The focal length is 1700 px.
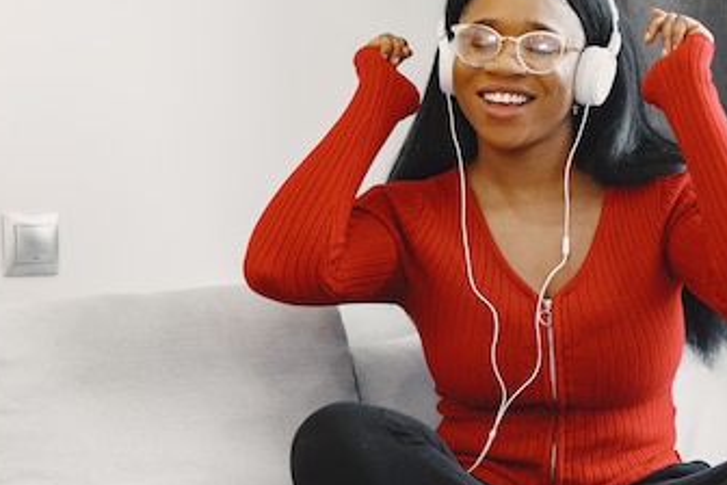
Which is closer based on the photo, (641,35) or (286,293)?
(286,293)

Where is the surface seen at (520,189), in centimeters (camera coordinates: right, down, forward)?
(19, -6, 205)

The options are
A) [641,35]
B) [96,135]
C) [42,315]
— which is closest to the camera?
[42,315]

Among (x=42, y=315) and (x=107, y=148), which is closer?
(x=42, y=315)

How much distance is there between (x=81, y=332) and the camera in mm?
1887

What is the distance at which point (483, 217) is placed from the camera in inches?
79.5

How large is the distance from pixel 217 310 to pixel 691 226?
556mm

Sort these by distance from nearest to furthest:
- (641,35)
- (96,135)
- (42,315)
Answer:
(42,315) < (96,135) < (641,35)

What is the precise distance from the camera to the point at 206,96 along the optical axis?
2.48 m

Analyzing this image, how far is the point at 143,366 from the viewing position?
190 cm

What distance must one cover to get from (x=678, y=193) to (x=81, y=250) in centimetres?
83

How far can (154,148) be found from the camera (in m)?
2.41

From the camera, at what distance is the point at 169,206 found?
242 centimetres

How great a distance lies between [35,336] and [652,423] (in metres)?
0.71

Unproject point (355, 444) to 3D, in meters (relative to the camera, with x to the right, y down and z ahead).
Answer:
(-0.01, 0.21, 1.72)

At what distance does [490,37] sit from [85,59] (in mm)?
645

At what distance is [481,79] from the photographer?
1987mm

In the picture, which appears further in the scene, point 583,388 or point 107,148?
point 107,148

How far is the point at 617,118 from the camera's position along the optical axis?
2.06 meters

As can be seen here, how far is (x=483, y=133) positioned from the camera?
201 centimetres

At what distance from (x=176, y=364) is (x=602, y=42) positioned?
64 cm

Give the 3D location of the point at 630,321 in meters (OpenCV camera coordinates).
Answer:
(0.30, 0.09, 1.93)

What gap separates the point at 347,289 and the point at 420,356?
24cm
